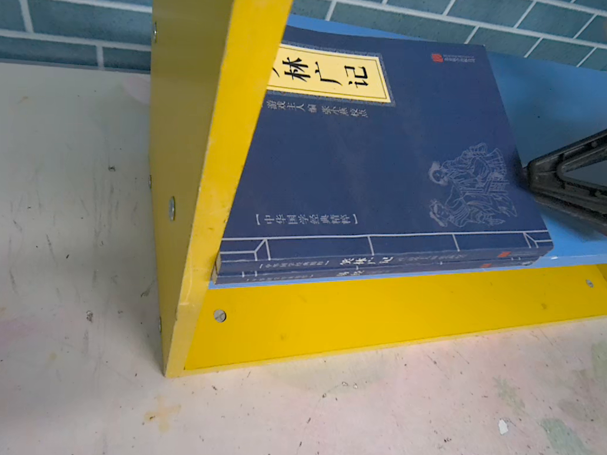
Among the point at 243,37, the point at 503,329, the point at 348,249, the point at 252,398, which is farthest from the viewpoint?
the point at 503,329

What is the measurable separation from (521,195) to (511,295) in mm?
226

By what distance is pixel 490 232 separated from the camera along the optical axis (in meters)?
0.21

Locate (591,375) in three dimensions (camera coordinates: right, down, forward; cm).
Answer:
(29.0, 14.2, 41.4)

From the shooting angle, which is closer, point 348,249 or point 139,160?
point 348,249

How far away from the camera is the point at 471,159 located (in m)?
0.23

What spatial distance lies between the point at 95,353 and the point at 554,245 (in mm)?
306

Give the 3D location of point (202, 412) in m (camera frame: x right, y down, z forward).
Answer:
(-0.072, 0.122, 0.268)

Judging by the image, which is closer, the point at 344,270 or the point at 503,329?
the point at 344,270

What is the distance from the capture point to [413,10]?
0.51 metres

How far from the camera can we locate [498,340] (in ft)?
1.30

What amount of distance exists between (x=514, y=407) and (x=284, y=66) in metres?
0.34

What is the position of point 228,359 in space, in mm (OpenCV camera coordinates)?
(-56, 91, 282)

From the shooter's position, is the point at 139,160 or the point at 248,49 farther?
the point at 139,160

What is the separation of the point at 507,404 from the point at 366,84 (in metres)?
0.30

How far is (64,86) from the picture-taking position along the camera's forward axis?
380mm

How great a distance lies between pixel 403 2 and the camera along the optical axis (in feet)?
1.62

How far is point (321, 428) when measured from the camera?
291 mm

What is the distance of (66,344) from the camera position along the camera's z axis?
10.28 inches

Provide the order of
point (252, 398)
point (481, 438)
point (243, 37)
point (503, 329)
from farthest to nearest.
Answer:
point (503, 329) → point (481, 438) → point (252, 398) → point (243, 37)

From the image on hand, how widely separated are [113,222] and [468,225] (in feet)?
0.88

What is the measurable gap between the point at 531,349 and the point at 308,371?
9.49 inches

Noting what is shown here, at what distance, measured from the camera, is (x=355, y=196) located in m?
0.19
